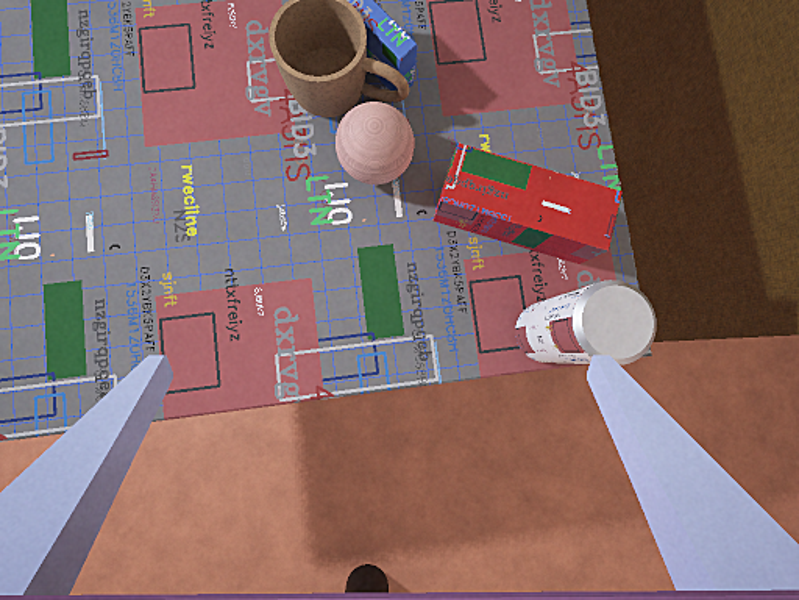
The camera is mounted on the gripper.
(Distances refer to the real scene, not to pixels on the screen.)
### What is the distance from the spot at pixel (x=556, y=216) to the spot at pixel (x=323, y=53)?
259 millimeters

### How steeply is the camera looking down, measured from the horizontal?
83°

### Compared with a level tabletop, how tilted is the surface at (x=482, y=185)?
0°

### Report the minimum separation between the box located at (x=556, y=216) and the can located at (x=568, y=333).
42 millimeters

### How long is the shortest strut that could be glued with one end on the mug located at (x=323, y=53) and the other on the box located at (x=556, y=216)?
64 millimeters

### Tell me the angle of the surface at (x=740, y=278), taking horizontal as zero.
90°

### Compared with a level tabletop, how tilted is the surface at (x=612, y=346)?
0°

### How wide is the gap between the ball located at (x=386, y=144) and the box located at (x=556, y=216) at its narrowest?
33 millimeters

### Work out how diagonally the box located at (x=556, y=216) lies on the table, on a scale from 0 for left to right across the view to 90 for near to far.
16°

